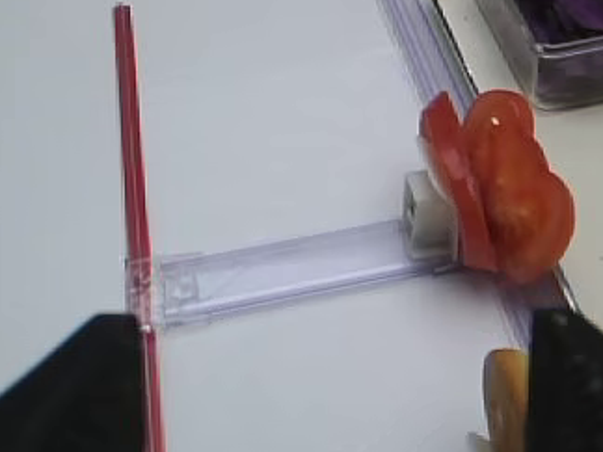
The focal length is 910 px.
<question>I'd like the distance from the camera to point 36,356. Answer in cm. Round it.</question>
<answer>Maybe 42 centimeters.</answer>
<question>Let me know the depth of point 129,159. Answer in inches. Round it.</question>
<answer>Roughly 19 inches from the viewpoint.</answer>
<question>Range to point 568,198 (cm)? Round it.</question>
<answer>Close to 38 centimeters.</answer>
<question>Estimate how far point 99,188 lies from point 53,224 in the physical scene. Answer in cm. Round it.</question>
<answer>About 3 centimeters, straight-line.</answer>
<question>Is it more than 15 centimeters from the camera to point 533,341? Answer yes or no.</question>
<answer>No.</answer>
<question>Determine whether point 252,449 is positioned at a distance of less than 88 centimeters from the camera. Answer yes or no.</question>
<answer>Yes.</answer>
